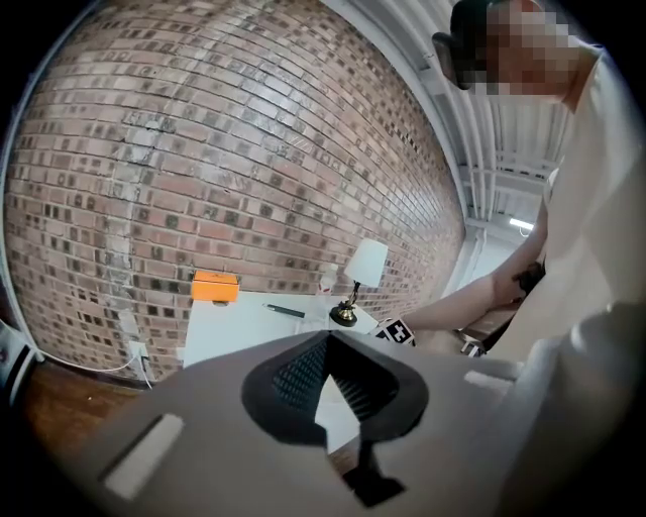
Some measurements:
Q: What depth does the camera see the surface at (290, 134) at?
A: 49.6cm.
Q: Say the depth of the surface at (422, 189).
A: 112.7cm.
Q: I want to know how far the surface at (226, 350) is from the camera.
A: 32.1cm.
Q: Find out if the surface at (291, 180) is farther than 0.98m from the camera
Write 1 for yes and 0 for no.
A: 0
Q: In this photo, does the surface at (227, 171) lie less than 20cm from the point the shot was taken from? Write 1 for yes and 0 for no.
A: 0
